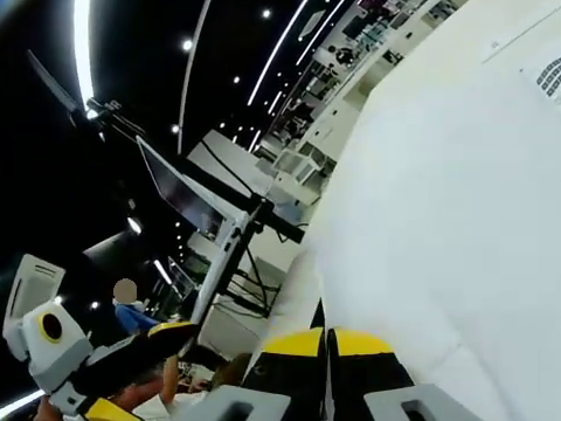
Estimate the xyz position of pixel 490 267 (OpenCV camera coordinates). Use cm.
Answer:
(11.3, 3.0, 9.6)

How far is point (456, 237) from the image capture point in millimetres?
136

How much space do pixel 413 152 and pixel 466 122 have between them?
0.091 m

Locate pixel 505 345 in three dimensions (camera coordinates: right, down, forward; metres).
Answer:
(0.097, 0.060, 0.062)

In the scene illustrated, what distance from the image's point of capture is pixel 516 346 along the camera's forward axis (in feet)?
0.184

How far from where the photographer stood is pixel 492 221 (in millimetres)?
110

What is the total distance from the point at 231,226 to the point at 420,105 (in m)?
0.379

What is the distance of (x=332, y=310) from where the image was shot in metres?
0.243

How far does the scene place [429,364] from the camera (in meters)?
0.098

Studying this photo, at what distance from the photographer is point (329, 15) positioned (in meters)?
4.431

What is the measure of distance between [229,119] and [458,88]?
18.267 ft

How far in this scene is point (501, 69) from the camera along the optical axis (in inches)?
6.36

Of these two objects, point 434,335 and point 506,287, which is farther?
point 434,335

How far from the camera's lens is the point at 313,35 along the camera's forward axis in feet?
15.619

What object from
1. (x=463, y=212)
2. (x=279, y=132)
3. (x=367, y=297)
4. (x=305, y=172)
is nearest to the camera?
(x=463, y=212)

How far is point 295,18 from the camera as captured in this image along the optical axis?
388.5cm

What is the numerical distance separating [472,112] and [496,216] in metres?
0.145

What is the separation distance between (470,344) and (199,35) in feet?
10.862

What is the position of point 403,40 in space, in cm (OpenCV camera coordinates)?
(95.9, -147.8, 153.7)

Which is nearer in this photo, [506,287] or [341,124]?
[506,287]

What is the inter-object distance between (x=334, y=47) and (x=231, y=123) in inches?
114.67

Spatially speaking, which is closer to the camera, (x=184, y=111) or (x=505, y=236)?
(x=505, y=236)

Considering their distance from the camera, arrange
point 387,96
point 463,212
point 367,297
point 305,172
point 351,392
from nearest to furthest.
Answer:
point 351,392, point 463,212, point 367,297, point 387,96, point 305,172
